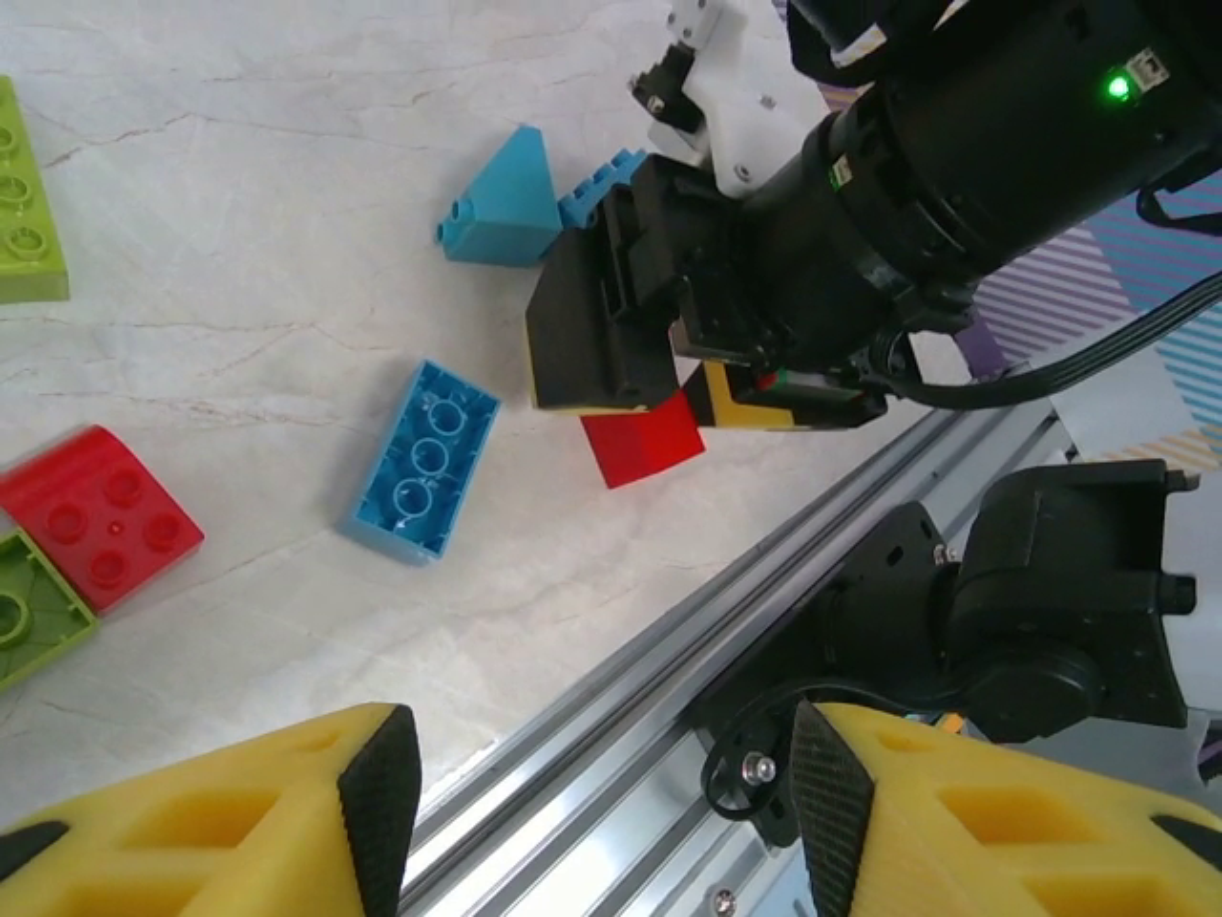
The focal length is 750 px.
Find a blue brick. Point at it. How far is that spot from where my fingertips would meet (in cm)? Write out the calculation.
Where the fingertips would meet: at (606, 744), depth ~ 9.3 cm
Blue brick: at (417, 482), depth ~ 24.6 cm
Forward = object depth - fingertip depth = 24.6 - 9.3 = 15.3 cm
Right of the fingertips ~ -6.1 cm
Down from the fingertips ~ -2.8 cm
Straight-line distance = sqrt(forward**2 + right**2 + down**2) = sqrt(15.3**2 + (-6.1)**2 + (-2.8)**2) = 16.7 cm
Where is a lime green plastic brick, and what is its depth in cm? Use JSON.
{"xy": [44, 619], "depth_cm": 18.6}
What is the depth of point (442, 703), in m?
0.252
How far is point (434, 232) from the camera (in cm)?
30.6
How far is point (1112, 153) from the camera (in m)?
0.149
